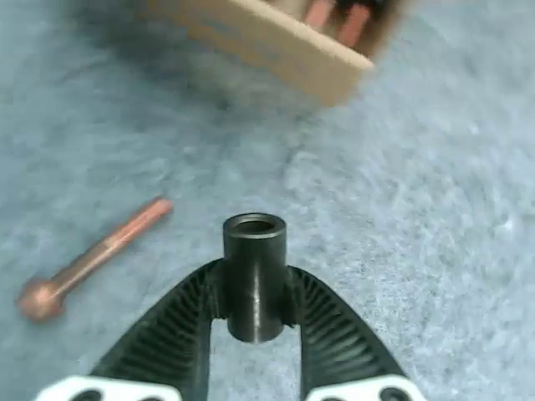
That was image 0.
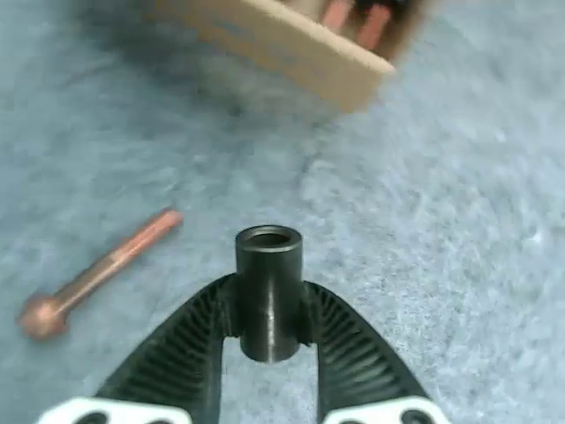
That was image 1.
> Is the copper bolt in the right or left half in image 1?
Left.
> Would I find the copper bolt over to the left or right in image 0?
Left.
